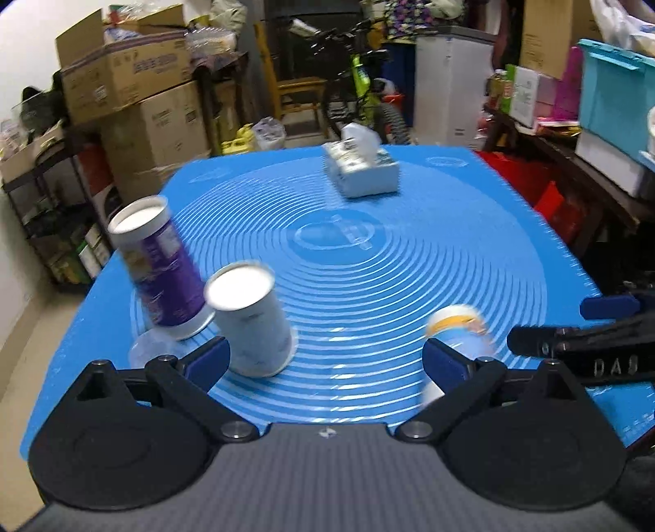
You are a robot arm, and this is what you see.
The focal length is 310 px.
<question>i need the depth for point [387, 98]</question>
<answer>The camera is 1.891 metres from point [387, 98].</answer>
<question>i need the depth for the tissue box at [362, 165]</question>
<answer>The camera is 0.430 metres from the tissue box at [362, 165].</answer>
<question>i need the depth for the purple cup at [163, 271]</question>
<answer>The camera is 0.229 metres from the purple cup at [163, 271].</answer>
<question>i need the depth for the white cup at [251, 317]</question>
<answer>The camera is 0.204 metres from the white cup at [251, 317].</answer>
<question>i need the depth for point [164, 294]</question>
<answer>The camera is 0.238 metres from point [164, 294].</answer>
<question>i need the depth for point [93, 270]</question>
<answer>The camera is 0.904 metres from point [93, 270].</answer>
